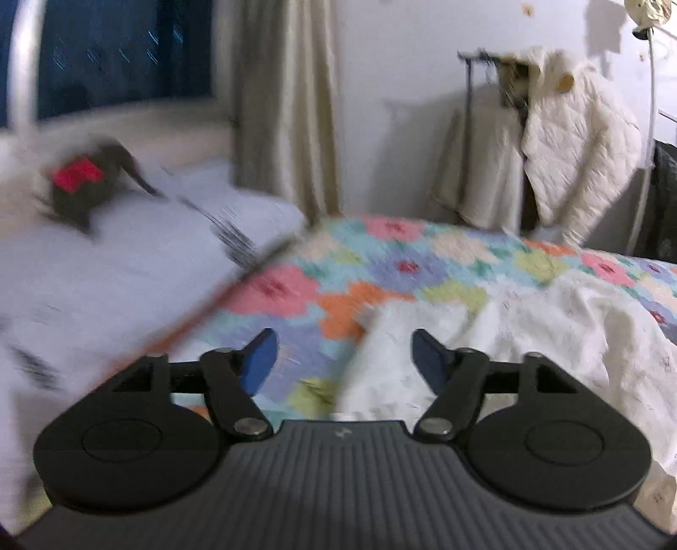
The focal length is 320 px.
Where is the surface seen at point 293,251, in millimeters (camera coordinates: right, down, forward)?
(-95, -29, 637)

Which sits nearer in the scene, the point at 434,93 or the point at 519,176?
the point at 519,176

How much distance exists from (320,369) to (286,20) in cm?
86.4

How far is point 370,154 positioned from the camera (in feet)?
4.479

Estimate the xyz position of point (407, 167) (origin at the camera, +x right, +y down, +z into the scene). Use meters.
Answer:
(0.293, -0.432, 1.333)

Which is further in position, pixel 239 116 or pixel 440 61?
pixel 440 61

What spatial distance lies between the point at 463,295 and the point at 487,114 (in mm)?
696

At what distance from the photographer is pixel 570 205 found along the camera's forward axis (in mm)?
786

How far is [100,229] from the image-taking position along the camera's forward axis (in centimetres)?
33.8

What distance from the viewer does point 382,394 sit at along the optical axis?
30.6 centimetres

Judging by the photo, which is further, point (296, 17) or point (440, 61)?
point (440, 61)

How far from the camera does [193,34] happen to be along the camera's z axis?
0.828 metres

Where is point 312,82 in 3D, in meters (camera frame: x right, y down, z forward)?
(-0.084, -0.554, 0.843)

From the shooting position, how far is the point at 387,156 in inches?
52.89

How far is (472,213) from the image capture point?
38.41 inches

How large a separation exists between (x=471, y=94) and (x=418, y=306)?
2.838ft

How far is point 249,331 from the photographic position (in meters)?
0.419

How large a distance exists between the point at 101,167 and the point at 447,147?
1099 mm

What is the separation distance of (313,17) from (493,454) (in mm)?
1125

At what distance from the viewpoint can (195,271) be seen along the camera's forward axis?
38.0 centimetres

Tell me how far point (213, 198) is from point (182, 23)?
950 mm

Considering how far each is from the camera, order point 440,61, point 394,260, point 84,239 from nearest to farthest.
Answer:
point 84,239 → point 394,260 → point 440,61

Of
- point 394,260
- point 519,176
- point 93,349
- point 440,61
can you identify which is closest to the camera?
point 93,349
